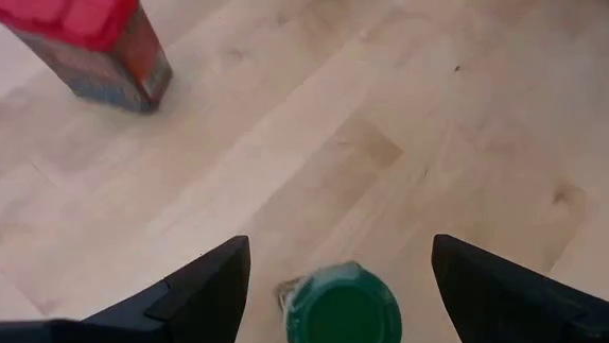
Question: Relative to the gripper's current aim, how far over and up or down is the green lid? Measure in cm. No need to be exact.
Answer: Adjust 0cm to the right and 3cm down.

